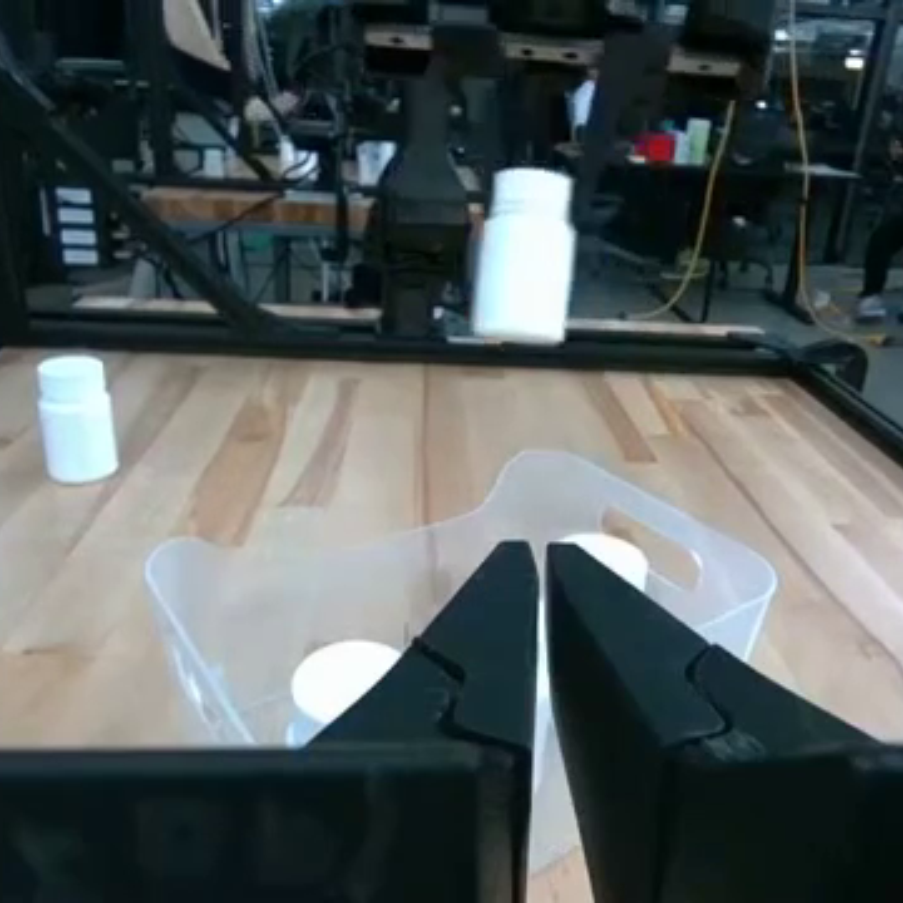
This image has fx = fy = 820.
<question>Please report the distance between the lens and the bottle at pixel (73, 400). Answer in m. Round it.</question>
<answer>0.48 meters</answer>
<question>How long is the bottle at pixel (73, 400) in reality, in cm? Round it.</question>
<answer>8 centimeters</answer>
